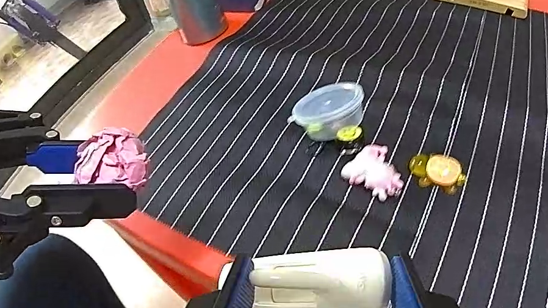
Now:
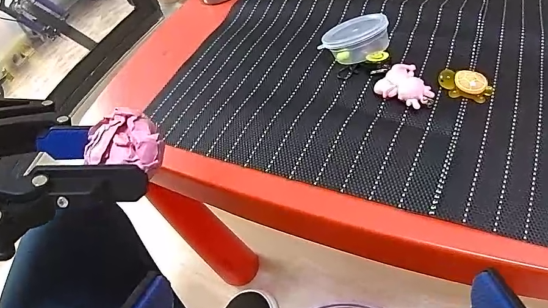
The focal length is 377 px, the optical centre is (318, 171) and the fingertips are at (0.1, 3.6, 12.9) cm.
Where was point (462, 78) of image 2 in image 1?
[434, 165]
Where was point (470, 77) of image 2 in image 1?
[443, 165]
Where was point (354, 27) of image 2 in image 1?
[328, 98]
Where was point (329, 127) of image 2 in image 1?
[293, 211]
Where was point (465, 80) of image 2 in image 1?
[438, 168]
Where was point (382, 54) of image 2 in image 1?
[354, 131]
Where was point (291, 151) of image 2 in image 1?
[252, 235]
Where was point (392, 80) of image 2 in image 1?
[361, 165]
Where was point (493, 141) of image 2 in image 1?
[457, 241]
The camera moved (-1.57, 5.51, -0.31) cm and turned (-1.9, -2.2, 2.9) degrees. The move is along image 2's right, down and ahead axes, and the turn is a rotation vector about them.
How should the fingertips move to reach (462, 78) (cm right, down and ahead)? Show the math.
In image 1: (434, 165)
Lens distortion: too large to triangulate
Depth by eye ≈ 27.0 cm
Right of the camera ≈ 11.1 cm
Down from the camera ≈ -7.2 cm
From the fingertips = (right, down, depth) - fingertips = (11.1, -7.2, 27.0) - (0.1, 3.6, 12.9) = (11.0, -10.8, 14.1) cm
Between the fingers? no
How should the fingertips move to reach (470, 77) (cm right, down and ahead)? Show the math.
In image 1: (443, 165)
Lens distortion: too large to triangulate
Depth by eye ≈ 26.8 cm
Right of the camera ≈ 11.7 cm
Down from the camera ≈ -7.3 cm
From the fingertips = (right, down, depth) - fingertips = (11.7, -7.3, 26.8) - (0.1, 3.6, 12.9) = (11.6, -10.9, 13.9) cm
Between the fingers? no
